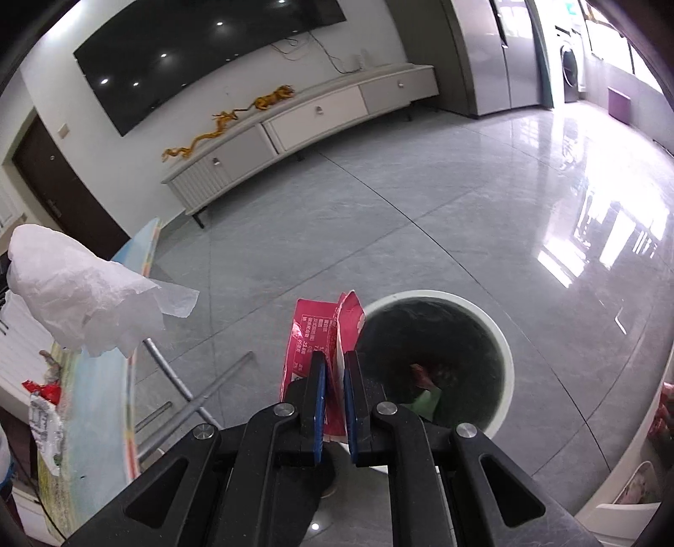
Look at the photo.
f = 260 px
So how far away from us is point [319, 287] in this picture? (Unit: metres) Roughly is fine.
0.8 m
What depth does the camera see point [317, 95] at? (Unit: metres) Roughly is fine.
1.1 m
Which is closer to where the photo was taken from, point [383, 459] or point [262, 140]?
Point [383, 459]
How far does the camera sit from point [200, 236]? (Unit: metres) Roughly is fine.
1.4 m
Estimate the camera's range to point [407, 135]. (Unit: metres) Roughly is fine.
1.3 m
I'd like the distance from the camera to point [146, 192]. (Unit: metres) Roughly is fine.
1.3 m
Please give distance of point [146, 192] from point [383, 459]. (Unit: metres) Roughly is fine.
2.0 m
